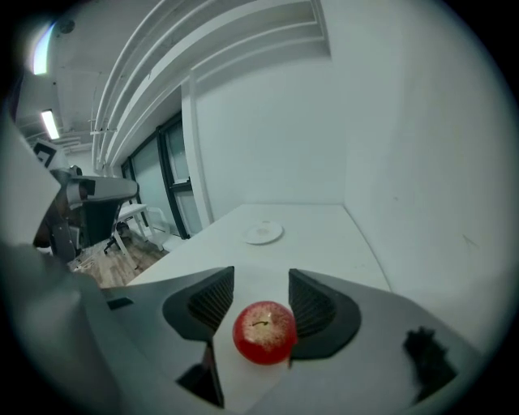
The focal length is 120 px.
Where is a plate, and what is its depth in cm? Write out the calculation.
Pixel: (264, 234)
Edges: (242, 237), (283, 229)
Apparent size = sqrt((283 - 242)**2 + (237 - 229)**2) = 42 px
Real size ~ 14.3 cm
Distance = focal length * real size / apparent size = 120 * 14.3 / 42 = 40.9 cm
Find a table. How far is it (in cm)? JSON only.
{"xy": [340, 236], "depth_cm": 34.5}
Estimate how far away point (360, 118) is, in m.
0.286
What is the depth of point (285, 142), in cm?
58.8
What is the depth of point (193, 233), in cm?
173.9
